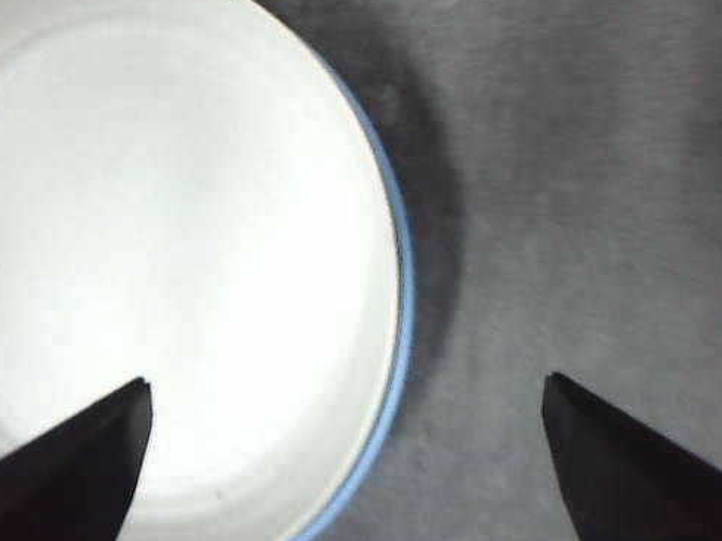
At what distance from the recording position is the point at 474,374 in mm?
212

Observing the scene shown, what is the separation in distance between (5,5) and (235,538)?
19.7 cm

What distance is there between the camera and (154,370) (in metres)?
0.24

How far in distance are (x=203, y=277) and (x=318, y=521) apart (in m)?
0.09

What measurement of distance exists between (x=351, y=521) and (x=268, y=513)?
0.03m

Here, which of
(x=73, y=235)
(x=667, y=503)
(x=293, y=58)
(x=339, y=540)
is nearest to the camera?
(x=667, y=503)

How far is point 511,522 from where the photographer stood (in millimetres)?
209

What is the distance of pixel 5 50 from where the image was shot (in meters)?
0.24

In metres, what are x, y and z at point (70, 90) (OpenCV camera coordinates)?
(-0.108, -0.067, 0.245)

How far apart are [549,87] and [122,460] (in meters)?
0.16

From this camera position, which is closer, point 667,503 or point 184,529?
point 667,503

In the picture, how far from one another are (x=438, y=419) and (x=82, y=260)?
14.2cm

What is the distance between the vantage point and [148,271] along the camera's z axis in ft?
0.80

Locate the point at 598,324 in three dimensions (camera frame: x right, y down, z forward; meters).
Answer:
(0.070, 0.016, 0.201)

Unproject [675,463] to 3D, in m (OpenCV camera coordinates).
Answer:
(0.041, 0.025, 0.090)

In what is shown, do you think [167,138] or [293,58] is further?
[167,138]

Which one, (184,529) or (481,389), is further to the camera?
(184,529)

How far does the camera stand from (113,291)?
0.25 meters

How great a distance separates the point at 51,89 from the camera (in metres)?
0.24

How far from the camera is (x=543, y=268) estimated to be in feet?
0.67

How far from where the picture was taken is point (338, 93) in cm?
19.3

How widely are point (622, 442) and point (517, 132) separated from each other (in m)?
0.13

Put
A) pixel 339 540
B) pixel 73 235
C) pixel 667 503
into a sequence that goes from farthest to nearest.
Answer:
pixel 73 235 → pixel 339 540 → pixel 667 503
